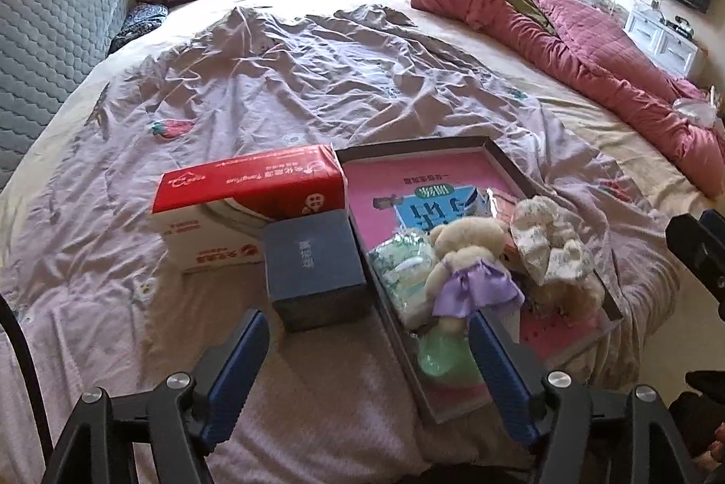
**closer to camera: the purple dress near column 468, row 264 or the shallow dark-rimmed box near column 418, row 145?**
I'd say the purple dress.

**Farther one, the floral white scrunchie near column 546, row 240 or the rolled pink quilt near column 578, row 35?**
I think the rolled pink quilt.

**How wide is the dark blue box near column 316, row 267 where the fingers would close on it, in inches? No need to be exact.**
That'd be about 3 in.

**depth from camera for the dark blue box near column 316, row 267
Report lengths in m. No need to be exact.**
0.24 m, roughly.

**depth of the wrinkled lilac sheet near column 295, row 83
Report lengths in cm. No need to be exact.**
Approximately 55 cm.

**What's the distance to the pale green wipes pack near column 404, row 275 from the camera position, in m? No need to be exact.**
Estimated at 0.25 m.

